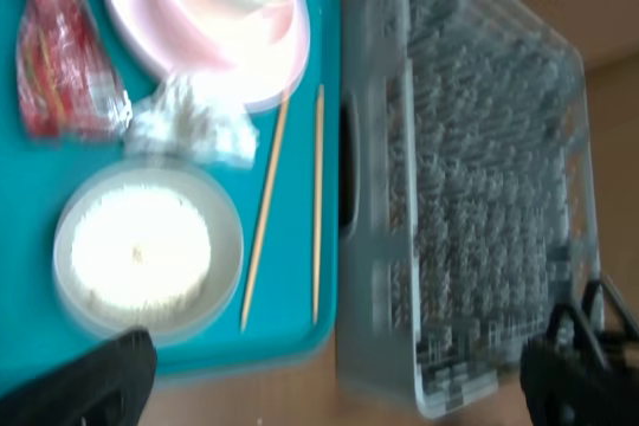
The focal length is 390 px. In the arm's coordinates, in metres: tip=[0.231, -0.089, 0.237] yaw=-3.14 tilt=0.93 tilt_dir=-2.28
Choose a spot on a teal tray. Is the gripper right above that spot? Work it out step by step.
Teal tray: at (21, 175)
Spot straight below the gripper: (119, 309)
Error right in the image ≈ -0.065 m
Error up in the image ≈ 0.087 m
Image right, in the arm's axes = (cos(yaw), sin(yaw)) = (cos(-3.14), sin(-3.14)) = (-1.000, -0.002)
Image up, in the arm's axes = (-sin(yaw), cos(yaw)) = (0.002, -1.000)
Move = error right × image right + error up × image up = -0.065 × (-1.000, -0.002) + 0.087 × (0.002, -1.000) = (0.065, -0.087) m
Goal = tip + move = (0.231, -0.089) + (0.065, -0.087) = (0.296, -0.176) m
Length of the move = √(0.065² + (-0.087)²) = 0.109 m
Lined up (within 0.02 m)? 0.109 ≥ 0.02, so no
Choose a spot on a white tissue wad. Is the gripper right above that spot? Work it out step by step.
White tissue wad: at (189, 123)
Spot straight below the gripper: (119, 309)
Error right in the image ≈ 0.025 m
Error up in the image ≈ 0.135 m
Image right, in the arm's axes = (cos(yaw), sin(yaw)) = (cos(-3.14), sin(-3.14)) = (-1.000, -0.002)
Image up, in the arm's axes = (-sin(yaw), cos(yaw)) = (0.002, -1.000)
Move = error right × image right + error up × image up = 0.025 × (-1.000, -0.002) + 0.135 × (0.002, -1.000) = (-0.025, -0.135) m
Goal = tip + move = (0.231, -0.089) + (-0.025, -0.135) = (0.206, -0.224) m
Length of the move = √((-0.025)² + (-0.135)²) = 0.137 m
Lined up (within 0.02 m)? 0.137 ≥ 0.02, so no
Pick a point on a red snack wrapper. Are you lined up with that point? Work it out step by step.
Red snack wrapper: at (73, 101)
Spot straight below the gripper: (119, 309)
Error right in the image ≈ -0.045 m
Error up in the image ≈ 0.141 m
Image right, in the arm's axes = (cos(yaw), sin(yaw)) = (cos(-3.14), sin(-3.14)) = (-1.000, -0.002)
Image up, in the arm's axes = (-sin(yaw), cos(yaw)) = (0.002, -1.000)
Move = error right × image right + error up × image up = -0.045 × (-1.000, -0.002) + 0.141 × (0.002, -1.000) = (0.045, -0.141) m
Goal = tip + move = (0.231, -0.089) + (0.045, -0.141) = (0.276, -0.230) m
Length of the move = √(0.045² + (-0.141)²) = 0.148 m
Lined up (within 0.02 m)? 0.148 ≥ 0.02, so no
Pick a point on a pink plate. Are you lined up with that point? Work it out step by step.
Pink plate: at (168, 52)
Spot straight below the gripper: (119, 309)
Error right in the image ≈ 0.010 m
Error up in the image ≈ 0.198 m
Image right, in the arm's axes = (cos(yaw), sin(yaw)) = (cos(-3.14), sin(-3.14)) = (-1.000, -0.002)
Image up, in the arm's axes = (-sin(yaw), cos(yaw)) = (0.002, -1.000)
Move = error right × image right + error up × image up = 0.010 × (-1.000, -0.002) + 0.198 × (0.002, -1.000) = (-0.010, -0.198) m
Goal = tip + move = (0.231, -0.089) + (-0.010, -0.198) = (0.221, -0.287) m
Length of the move = √((-0.010)² + (-0.198)²) = 0.198 m
Lined up (within 0.02 m)? 0.198 ≥ 0.02, so no
